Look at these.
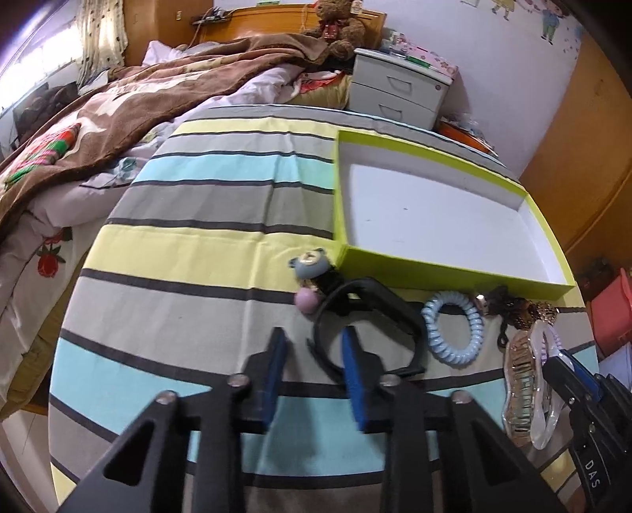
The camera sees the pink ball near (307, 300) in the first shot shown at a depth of five inches.
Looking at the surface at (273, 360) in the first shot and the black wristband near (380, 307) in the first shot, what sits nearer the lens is the surface at (273, 360) in the first shot.
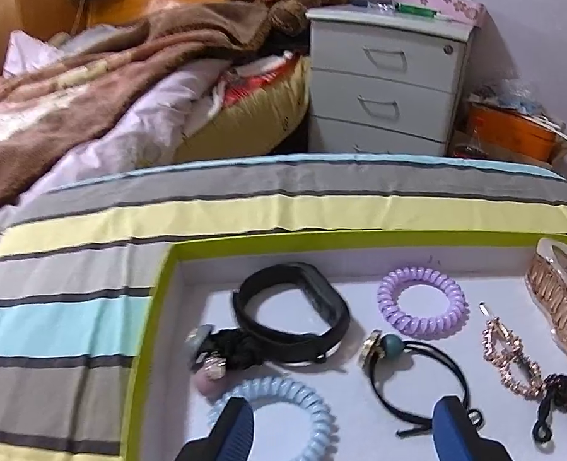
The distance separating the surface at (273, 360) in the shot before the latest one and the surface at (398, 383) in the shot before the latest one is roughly two inches.
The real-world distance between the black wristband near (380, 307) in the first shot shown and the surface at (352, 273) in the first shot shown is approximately one inch.
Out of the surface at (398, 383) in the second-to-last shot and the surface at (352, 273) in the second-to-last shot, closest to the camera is the surface at (398, 383) in the second-to-last shot.
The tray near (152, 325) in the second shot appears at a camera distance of seven inches.
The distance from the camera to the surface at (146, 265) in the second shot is ten inches.
